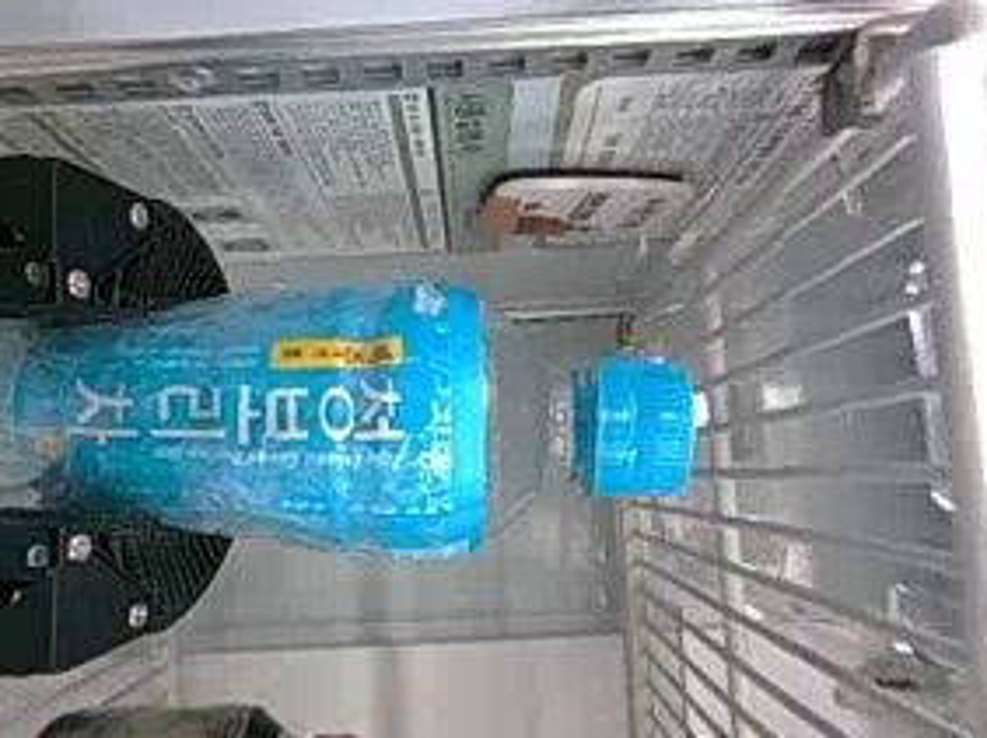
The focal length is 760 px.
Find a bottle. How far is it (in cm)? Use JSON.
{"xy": [344, 417], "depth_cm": 12.4}
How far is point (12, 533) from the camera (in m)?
0.11
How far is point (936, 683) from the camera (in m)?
0.42
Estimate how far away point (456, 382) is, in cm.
12.3
